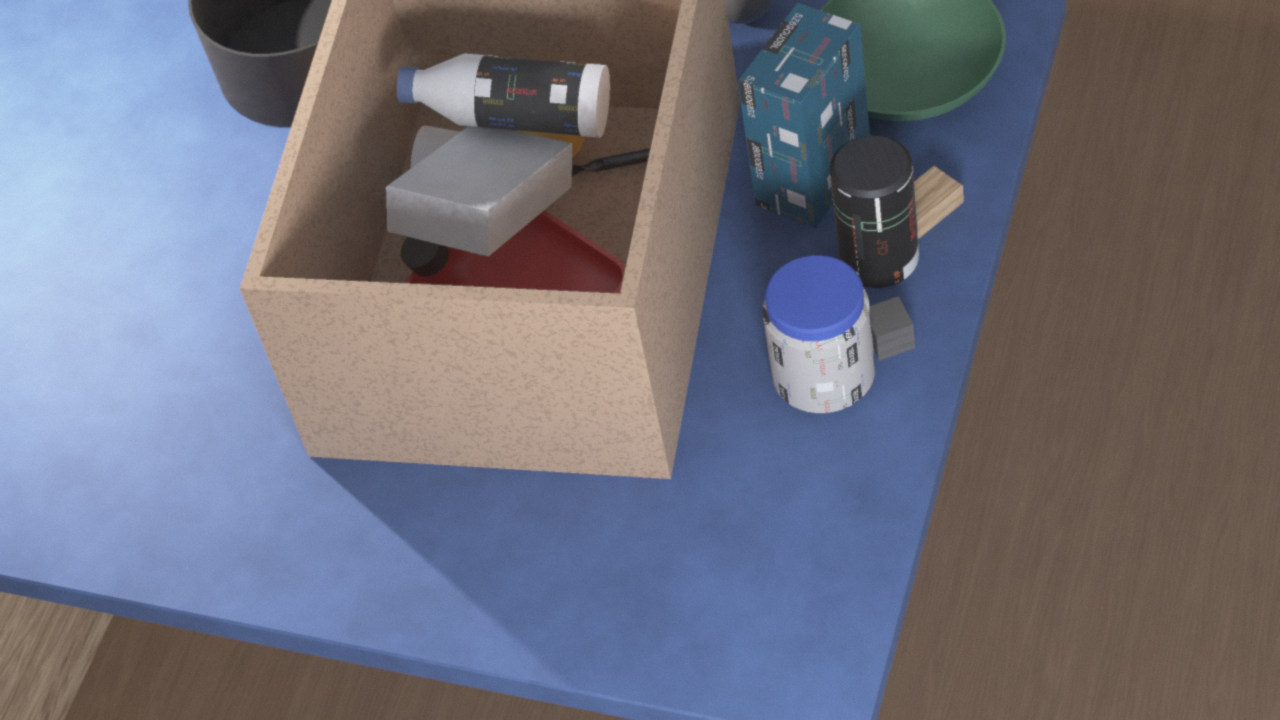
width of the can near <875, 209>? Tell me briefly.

I'd put it at 0.07 m.

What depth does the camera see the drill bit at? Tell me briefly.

About 2.19 m from the camera.

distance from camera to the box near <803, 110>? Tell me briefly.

I'd estimate 2.02 m.

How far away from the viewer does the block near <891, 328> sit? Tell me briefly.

The block near <891, 328> sits about 2.02 m away.

